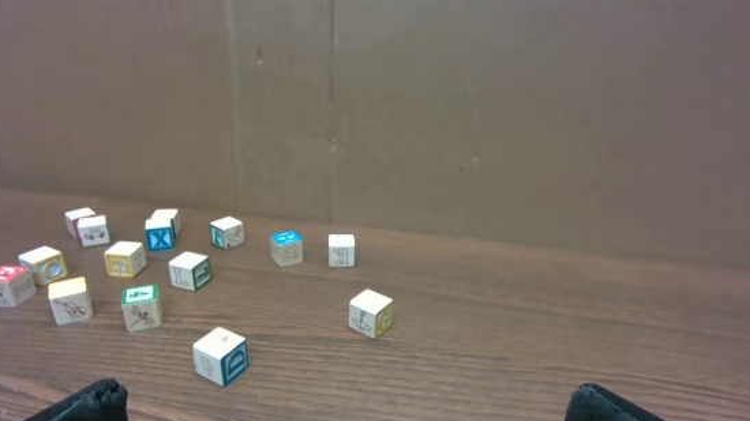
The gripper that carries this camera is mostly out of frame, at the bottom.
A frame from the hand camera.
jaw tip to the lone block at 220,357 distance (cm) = 27
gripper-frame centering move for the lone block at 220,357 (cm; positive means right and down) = [-11, 15]
